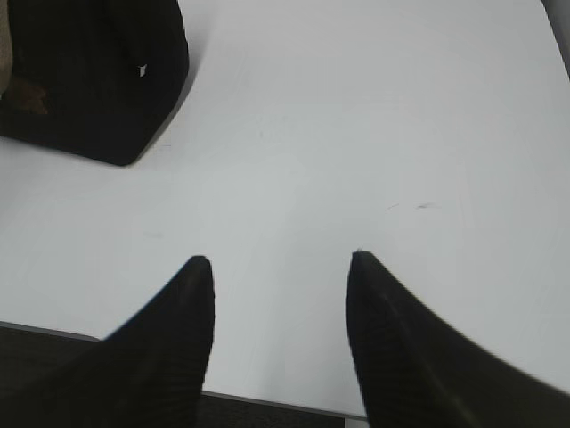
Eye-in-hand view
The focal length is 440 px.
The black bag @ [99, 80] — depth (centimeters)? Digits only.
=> 39.0
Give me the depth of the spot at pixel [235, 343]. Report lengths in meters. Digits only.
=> 0.357
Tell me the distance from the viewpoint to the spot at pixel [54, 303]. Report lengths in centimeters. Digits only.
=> 36.9
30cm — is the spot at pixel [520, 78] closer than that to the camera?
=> No.
